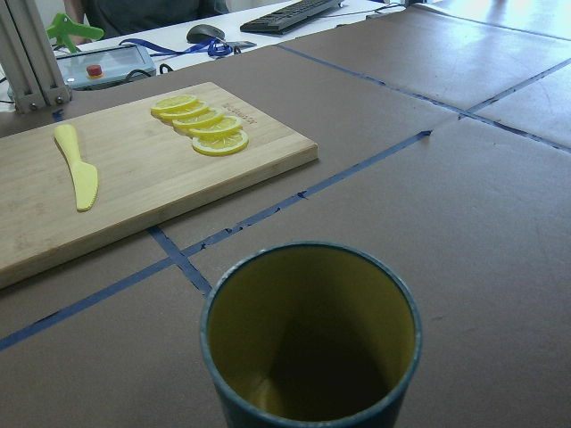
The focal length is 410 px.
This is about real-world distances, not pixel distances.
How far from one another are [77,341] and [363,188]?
26.4 centimetres

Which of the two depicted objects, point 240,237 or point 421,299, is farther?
point 240,237

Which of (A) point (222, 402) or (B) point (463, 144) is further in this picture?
(B) point (463, 144)

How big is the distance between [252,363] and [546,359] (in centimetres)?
17.4

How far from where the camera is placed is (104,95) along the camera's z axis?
0.588 m

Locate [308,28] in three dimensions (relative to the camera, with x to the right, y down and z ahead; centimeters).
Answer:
(6.6, -55.6, 123.0)

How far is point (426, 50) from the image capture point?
0.713m

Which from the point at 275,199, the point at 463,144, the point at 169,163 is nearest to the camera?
the point at 275,199

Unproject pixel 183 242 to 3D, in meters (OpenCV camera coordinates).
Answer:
(-0.083, 0.021, 0.338)

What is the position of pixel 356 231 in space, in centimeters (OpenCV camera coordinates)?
(5.8, 1.2, 34.2)

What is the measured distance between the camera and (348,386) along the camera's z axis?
22.4 centimetres

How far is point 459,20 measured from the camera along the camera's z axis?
2.825 feet

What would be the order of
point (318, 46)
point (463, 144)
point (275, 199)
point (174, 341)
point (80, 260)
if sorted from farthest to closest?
1. point (318, 46)
2. point (463, 144)
3. point (275, 199)
4. point (80, 260)
5. point (174, 341)

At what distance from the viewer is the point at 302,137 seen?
439 mm

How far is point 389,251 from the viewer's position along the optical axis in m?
0.321

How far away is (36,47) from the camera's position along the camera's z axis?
51.6 centimetres

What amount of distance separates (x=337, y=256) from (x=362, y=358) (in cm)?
6.2

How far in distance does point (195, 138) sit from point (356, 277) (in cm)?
30.2

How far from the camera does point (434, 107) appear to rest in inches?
20.79

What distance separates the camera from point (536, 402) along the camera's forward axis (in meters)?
0.224

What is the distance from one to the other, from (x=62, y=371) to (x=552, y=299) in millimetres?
318

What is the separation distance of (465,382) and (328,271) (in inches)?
4.51

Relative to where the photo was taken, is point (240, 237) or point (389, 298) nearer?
point (389, 298)
